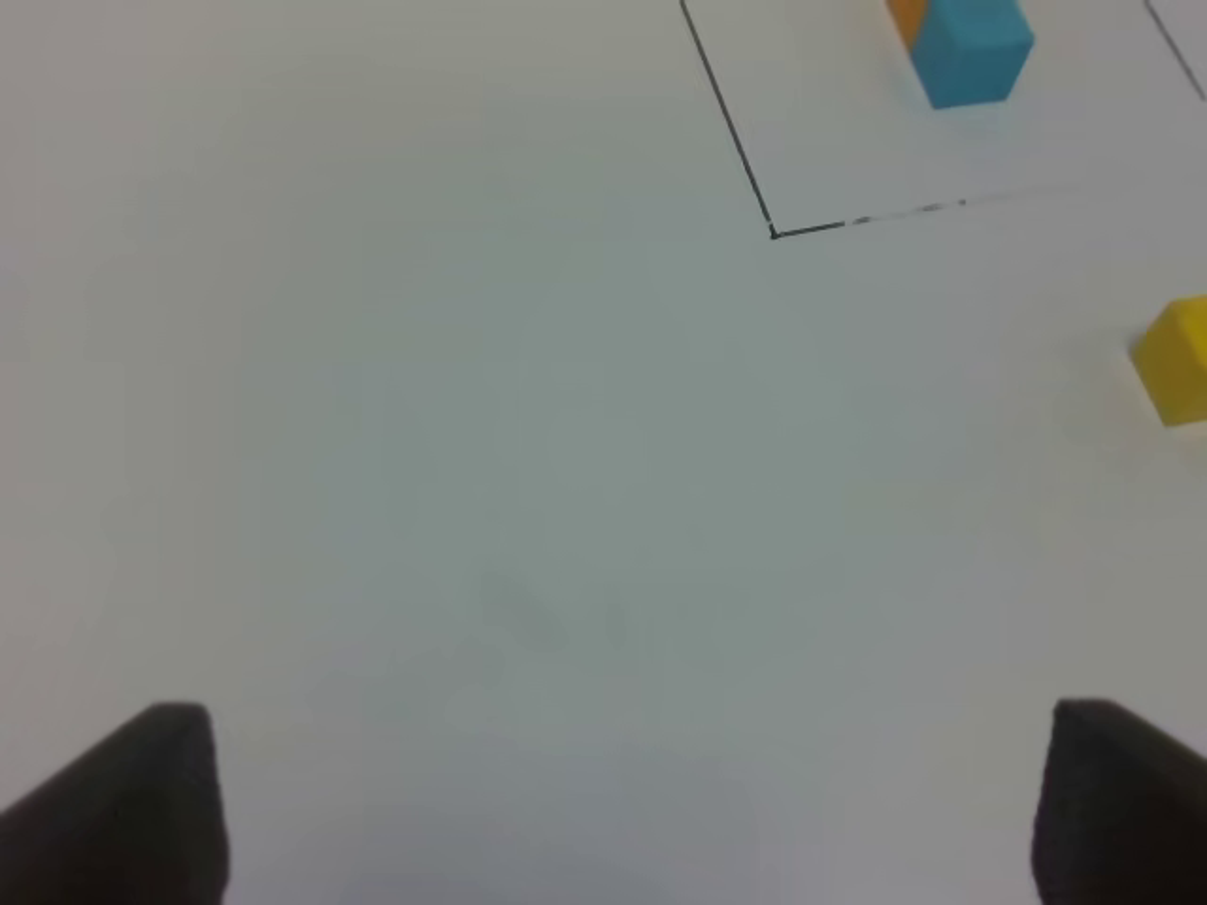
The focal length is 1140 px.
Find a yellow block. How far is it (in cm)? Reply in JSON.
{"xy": [1172, 353], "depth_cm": 46.6}
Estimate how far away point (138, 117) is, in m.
0.54
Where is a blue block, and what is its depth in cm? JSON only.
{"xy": [974, 46], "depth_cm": 52.8}
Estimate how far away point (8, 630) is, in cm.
42.9
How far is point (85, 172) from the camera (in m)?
0.53
